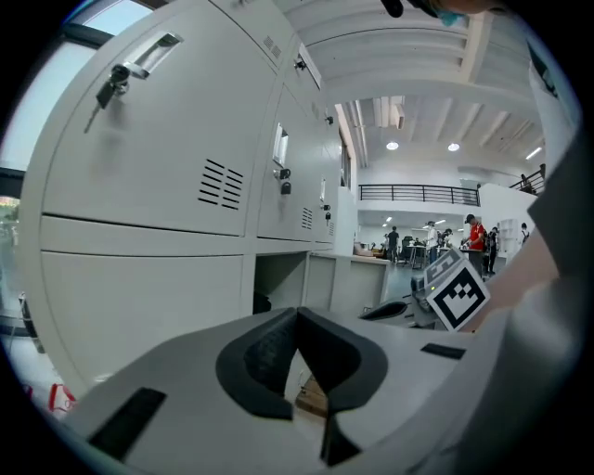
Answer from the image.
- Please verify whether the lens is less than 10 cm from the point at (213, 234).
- No
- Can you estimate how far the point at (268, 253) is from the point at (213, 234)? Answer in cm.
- 13.0 cm
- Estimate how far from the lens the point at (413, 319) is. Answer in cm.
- 13.0 cm
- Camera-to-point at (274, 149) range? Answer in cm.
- 27.2 cm
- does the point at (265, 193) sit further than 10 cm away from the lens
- Yes
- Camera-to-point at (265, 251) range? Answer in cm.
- 27.7 cm
